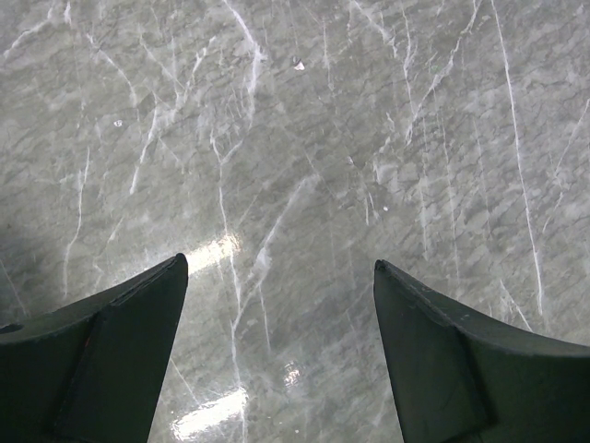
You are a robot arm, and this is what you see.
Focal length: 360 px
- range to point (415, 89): 351 mm
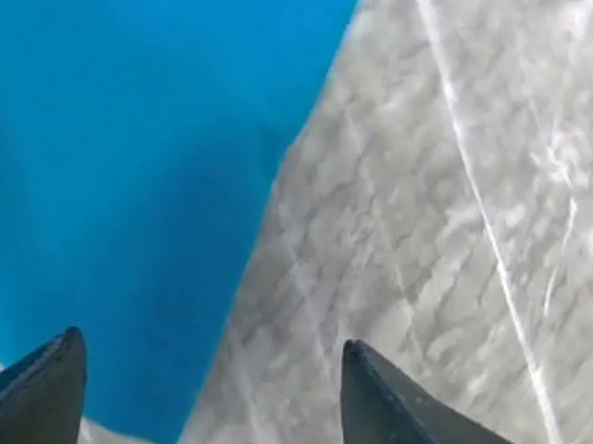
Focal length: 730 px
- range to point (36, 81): 214 mm
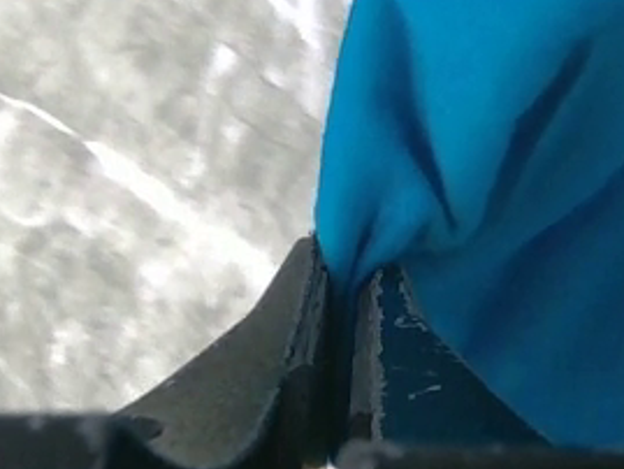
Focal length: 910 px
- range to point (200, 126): 232 mm
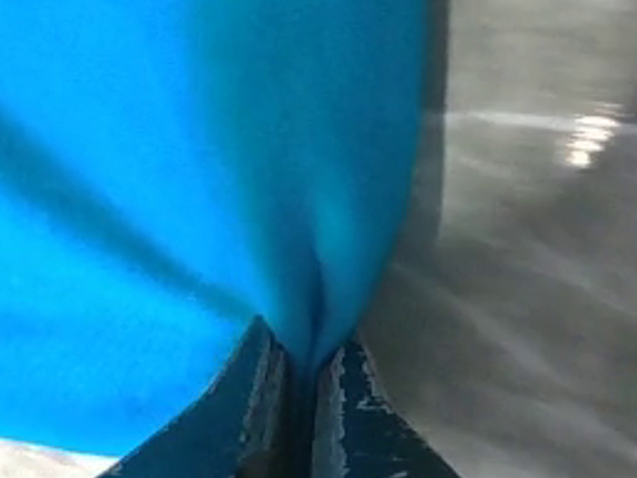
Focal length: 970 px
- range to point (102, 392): 175 mm
